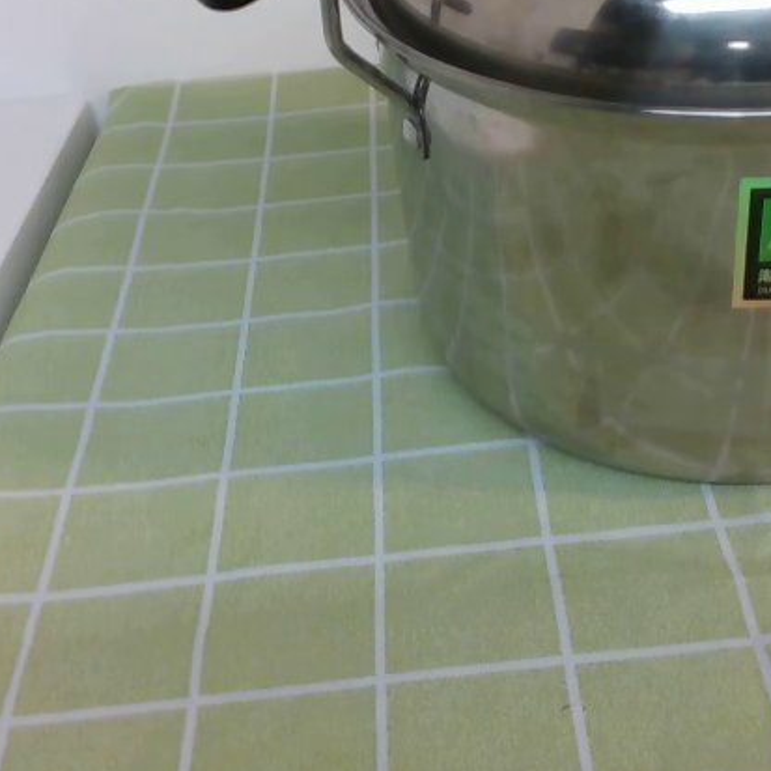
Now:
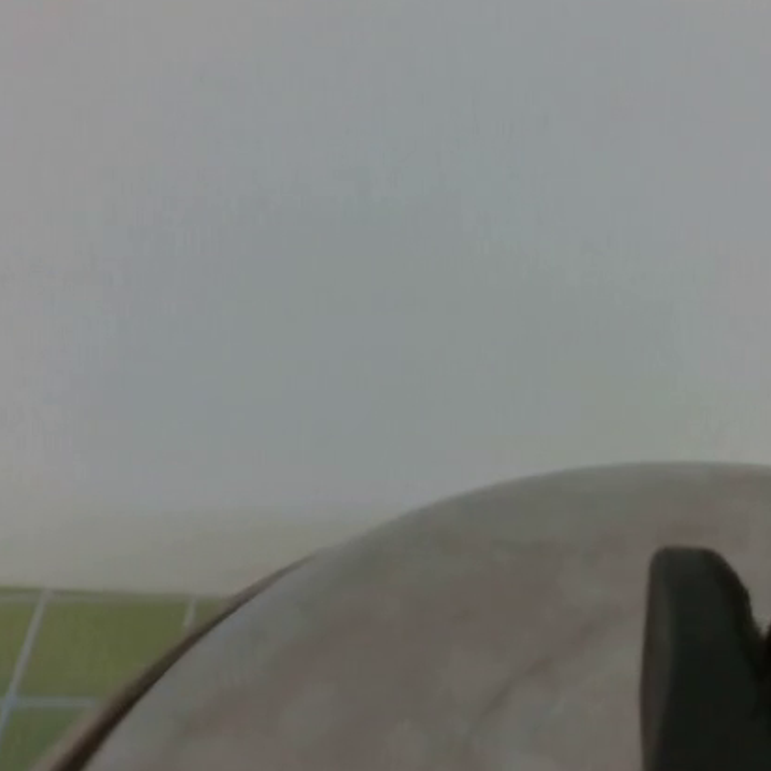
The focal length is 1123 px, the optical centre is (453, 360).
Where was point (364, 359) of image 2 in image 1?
out of view
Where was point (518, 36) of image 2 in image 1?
out of view
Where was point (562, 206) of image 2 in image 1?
out of view
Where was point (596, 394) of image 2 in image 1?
out of view
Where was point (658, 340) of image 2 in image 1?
out of view
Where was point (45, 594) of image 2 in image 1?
[267, 73]
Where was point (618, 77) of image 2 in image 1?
out of view
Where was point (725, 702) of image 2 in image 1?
on the gripper
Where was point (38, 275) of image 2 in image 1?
out of view
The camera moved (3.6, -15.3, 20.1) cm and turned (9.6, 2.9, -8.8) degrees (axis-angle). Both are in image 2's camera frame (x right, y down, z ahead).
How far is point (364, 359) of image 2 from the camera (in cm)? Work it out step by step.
Same point in image 1: out of view, so can't triangulate
Depth ≈ 34.2 cm
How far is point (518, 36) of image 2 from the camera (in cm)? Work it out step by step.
Same point in image 1: out of view, so can't triangulate
Depth ≈ 29.0 cm
